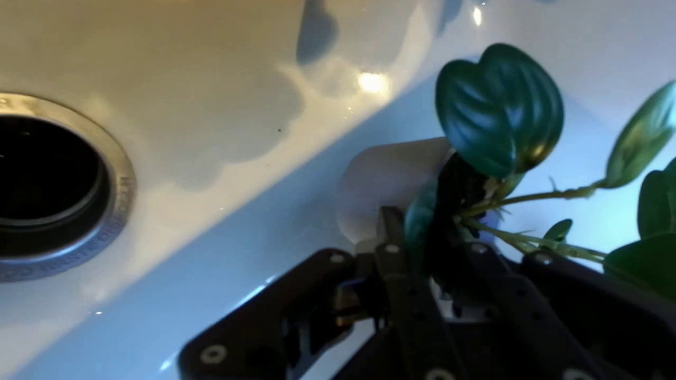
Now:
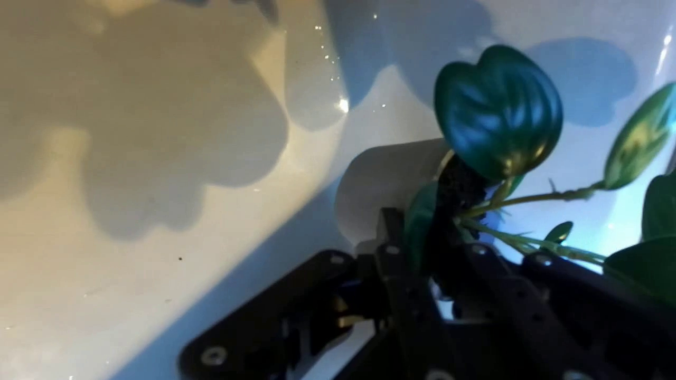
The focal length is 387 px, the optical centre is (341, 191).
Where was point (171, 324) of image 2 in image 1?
[269, 190]
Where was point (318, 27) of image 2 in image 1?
out of view
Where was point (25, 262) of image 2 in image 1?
[166, 112]
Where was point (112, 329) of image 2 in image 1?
[225, 183]
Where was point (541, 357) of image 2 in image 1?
on the gripper
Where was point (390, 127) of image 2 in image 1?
[487, 30]
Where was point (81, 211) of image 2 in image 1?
[205, 77]
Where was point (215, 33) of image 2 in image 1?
out of view
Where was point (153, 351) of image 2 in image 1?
[254, 210]
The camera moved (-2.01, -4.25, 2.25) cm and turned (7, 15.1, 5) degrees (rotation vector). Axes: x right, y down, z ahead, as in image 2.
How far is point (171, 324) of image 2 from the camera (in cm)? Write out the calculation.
Match in image 1: (269, 190)
Lens distortion: small
Without the rotation = (269, 190) rotated by (-7, -15.1, -5) degrees = (157, 252)
Parallax in y = 252 - 324 = -72 px
Pixels from centre = 252 - 191 = 61 px
Depth = (focal length * move down - pixels from centre * move ahead) / parallax = (387 * (-4.25) - 61 * 2.25) / (-72) = (-1644.75 - 137.25) / (-72) = -1782 / (-72) = 24.8 cm
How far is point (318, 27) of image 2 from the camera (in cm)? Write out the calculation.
Match in image 1: out of view, so can't triangulate
Estimated depth: about 25.2 cm
